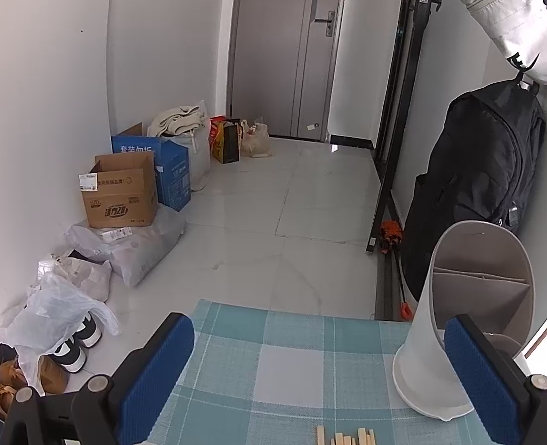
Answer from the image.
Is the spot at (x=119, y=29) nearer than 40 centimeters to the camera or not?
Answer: No
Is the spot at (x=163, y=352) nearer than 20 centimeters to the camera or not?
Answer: Yes
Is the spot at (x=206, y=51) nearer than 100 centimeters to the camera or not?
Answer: No
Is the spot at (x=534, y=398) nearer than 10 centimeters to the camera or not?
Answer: Yes
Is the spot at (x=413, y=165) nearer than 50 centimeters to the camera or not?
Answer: No
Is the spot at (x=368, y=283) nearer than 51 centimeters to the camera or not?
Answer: No
